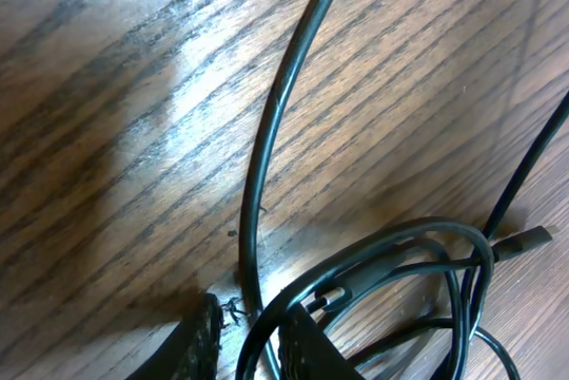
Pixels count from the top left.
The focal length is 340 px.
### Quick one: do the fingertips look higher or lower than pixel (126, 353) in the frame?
higher

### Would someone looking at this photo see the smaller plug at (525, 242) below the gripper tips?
no

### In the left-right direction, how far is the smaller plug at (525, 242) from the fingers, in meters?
0.128 meters to the right

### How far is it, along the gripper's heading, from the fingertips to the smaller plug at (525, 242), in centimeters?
6.1 centimeters

